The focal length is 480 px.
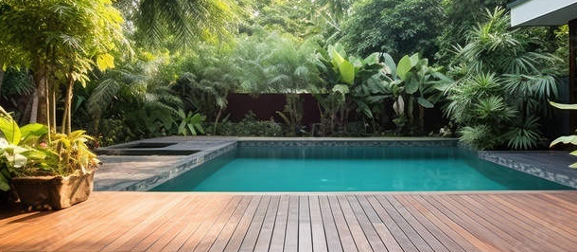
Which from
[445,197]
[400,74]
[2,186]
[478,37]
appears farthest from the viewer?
[400,74]

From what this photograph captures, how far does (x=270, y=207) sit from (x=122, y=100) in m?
8.43

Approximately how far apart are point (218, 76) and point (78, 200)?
908cm

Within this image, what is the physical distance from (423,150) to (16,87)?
7.74m

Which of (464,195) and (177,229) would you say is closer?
(177,229)

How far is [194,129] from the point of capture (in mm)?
12123

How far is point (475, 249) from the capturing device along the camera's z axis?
2.33 m

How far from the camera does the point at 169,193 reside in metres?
3.94

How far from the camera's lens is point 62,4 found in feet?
11.1

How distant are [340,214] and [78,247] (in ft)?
5.25

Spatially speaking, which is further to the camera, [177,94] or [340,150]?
[177,94]

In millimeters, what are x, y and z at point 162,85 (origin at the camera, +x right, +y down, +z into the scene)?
(-2984, -943, 11264)

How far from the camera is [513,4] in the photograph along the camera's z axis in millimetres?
7637

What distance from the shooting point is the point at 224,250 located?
2.32m

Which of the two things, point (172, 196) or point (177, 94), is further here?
point (177, 94)

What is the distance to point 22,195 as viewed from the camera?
321 centimetres

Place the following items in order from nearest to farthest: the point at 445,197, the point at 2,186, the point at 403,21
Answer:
the point at 2,186, the point at 445,197, the point at 403,21

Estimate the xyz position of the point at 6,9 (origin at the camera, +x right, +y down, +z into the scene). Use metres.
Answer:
(-2.04, -0.84, 3.46)

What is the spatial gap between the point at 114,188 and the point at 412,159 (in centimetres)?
629

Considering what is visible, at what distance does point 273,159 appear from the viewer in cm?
918

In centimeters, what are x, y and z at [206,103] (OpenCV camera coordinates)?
(-219, -59, 1273)

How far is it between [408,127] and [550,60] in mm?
3978

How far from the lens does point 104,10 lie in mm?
3590
